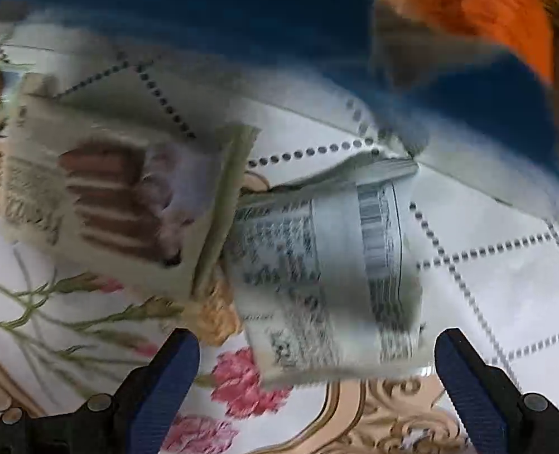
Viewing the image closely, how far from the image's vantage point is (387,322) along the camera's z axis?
137mm

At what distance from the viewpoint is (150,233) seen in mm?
131

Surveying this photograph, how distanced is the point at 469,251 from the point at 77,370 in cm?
19.2

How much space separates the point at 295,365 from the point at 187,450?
8.5 cm

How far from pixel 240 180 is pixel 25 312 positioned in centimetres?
12.9

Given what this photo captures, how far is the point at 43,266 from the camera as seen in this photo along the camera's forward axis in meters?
0.133

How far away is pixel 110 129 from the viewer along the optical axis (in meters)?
0.122

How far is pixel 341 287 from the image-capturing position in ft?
0.445

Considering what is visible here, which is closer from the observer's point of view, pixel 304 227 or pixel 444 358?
pixel 444 358

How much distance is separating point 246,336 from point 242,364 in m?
0.016

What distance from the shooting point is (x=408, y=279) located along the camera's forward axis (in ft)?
0.437

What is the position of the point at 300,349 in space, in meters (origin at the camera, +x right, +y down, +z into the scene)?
(0.009, 0.053, 0.142)

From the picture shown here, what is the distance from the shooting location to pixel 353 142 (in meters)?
0.131

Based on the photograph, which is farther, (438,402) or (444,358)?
(438,402)

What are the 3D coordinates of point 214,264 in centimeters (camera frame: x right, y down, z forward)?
(-2.6, 1.5, 13.5)

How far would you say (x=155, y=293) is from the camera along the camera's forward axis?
0.448 feet

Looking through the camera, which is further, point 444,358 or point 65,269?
point 65,269
